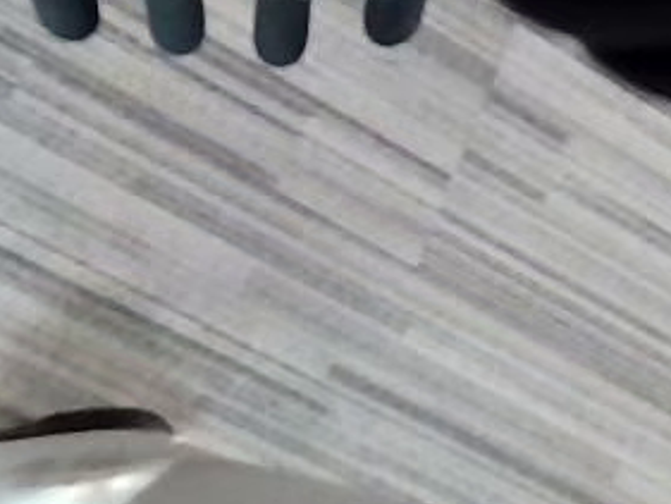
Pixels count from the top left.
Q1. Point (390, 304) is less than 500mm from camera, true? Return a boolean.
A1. False

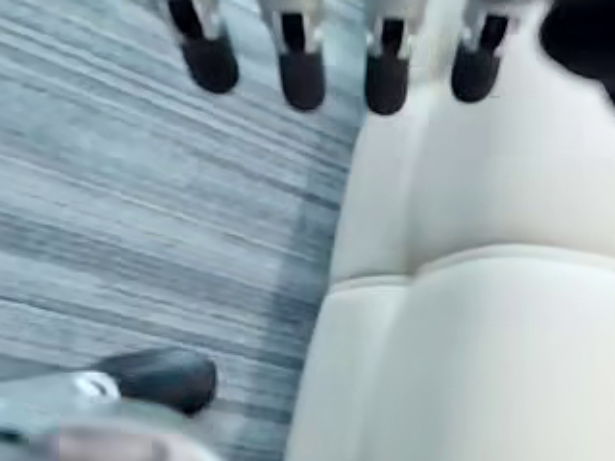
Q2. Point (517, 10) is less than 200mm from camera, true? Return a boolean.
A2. True

